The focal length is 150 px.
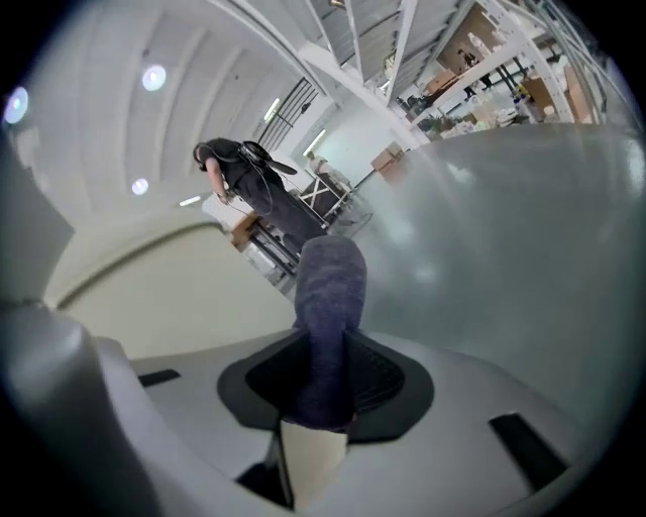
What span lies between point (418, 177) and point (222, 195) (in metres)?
1.549

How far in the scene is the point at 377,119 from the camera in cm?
380.4

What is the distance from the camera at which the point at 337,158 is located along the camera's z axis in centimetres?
484.9

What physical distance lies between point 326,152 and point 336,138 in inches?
23.84

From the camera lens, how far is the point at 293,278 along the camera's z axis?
1.767 metres

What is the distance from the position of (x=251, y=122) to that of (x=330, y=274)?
335.63 inches

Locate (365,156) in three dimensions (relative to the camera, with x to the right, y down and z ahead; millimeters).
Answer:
(1416, -3301, 4554)

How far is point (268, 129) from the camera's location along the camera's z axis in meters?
4.084

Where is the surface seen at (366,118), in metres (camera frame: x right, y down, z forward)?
(1.386, -4.363, 3.876)

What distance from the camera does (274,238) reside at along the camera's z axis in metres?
1.563

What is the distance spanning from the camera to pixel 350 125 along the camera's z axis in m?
4.139

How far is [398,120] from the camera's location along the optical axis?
1.499 meters

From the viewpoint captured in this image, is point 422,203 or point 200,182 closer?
point 422,203

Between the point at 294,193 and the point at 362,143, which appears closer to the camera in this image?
the point at 294,193

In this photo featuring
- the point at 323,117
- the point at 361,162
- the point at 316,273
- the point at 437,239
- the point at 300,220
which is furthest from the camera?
the point at 361,162

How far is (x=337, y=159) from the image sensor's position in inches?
191.60

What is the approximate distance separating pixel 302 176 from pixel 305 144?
2256 mm

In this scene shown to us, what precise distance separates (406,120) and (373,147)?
11.367 ft

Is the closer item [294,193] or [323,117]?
[294,193]

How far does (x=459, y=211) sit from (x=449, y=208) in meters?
0.061

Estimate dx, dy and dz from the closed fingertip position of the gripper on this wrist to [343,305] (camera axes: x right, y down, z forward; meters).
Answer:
(0.021, -0.015, 0.002)

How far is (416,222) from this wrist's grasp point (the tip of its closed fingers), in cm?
61.6

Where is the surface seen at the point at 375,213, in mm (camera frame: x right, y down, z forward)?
(395, -304, 1107)

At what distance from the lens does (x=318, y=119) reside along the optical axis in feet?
11.925

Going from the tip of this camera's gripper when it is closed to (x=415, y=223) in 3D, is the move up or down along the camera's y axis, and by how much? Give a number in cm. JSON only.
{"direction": "up", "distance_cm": 17.4}

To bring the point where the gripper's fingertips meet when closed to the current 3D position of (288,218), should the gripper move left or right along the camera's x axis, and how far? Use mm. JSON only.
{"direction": "left", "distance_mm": 276}

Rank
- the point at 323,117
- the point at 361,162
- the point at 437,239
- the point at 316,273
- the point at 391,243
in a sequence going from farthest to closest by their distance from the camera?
the point at 361,162, the point at 323,117, the point at 391,243, the point at 437,239, the point at 316,273
